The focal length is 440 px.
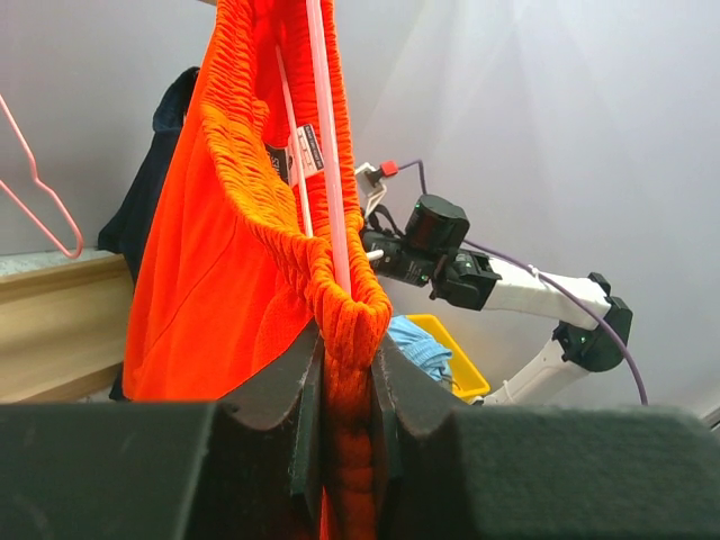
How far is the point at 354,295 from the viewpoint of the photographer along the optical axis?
0.409 ft

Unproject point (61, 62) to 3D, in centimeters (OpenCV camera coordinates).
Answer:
(-45.6, -33.3, 68.5)

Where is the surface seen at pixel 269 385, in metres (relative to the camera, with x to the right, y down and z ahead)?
(-0.016, 0.022, 0.087)

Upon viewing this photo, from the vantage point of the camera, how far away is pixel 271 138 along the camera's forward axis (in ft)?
0.65

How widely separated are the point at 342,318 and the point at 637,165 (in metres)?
0.95

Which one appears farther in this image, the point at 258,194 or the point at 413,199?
the point at 413,199

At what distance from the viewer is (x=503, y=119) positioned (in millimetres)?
1010

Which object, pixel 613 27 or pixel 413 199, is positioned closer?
pixel 613 27

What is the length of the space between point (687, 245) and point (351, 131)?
84.3cm

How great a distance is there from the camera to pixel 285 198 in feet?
0.57

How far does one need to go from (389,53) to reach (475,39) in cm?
22.8

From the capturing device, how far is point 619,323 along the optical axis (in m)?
0.62

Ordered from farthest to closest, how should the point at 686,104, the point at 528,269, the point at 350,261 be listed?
1. the point at 686,104
2. the point at 528,269
3. the point at 350,261

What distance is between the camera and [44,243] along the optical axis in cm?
84.4

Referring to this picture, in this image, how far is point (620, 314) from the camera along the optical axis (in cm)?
61.6

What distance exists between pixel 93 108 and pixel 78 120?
3.4 centimetres

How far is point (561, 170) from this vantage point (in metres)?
0.94

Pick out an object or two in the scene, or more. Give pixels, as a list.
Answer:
- hanger (331,169)
